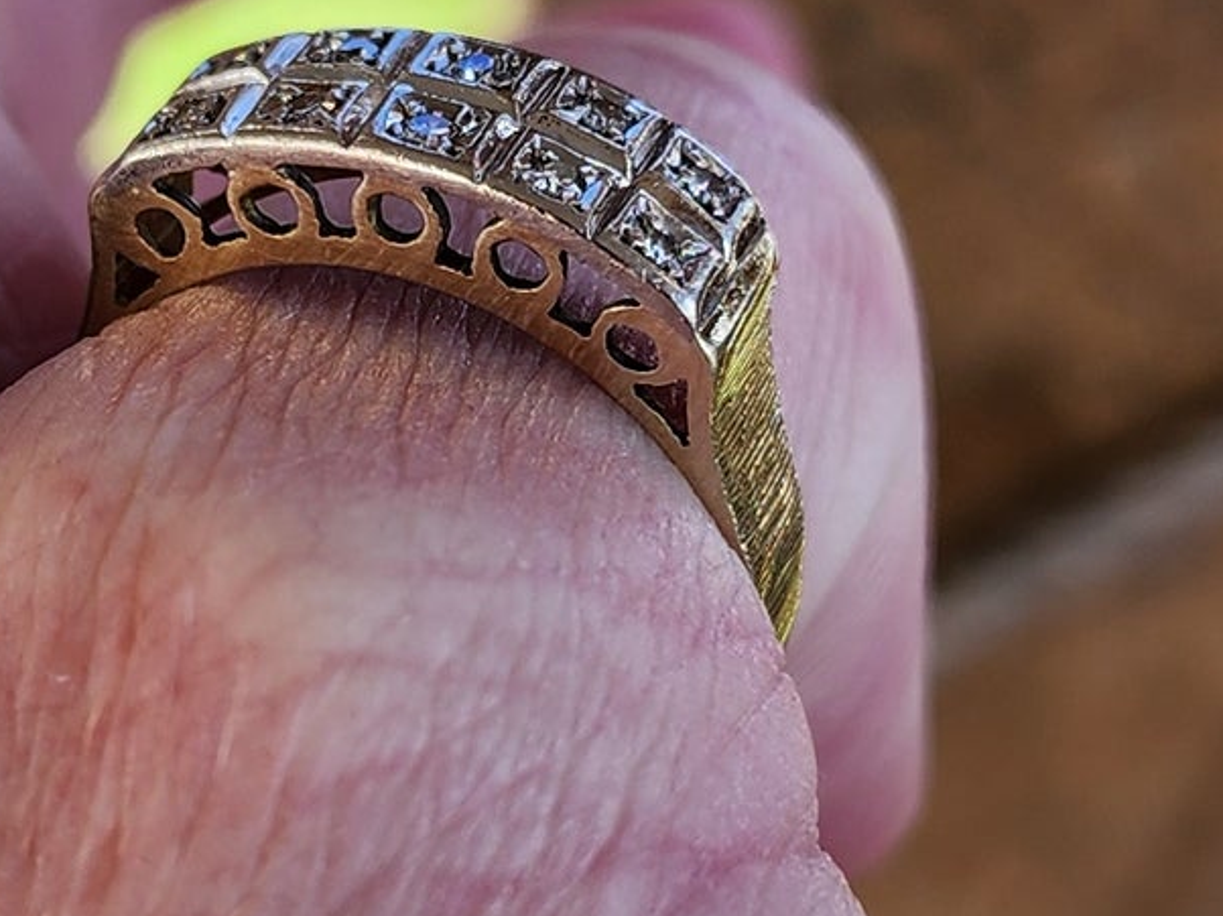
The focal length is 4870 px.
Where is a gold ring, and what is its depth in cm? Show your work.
Location: (486, 232)
Edges: (165, 100), (768, 362)
Apparent size = sqrt((768 - 165)^2 + (362 - 100)^2) = 657 px
Actual size: about 2.0 cm
Depth = focal length * actual size / apparent size = 4870 * 2.0 / 657 = 14.8 cm
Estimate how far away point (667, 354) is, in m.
0.15
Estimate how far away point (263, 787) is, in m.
0.14
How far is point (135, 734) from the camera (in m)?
0.14
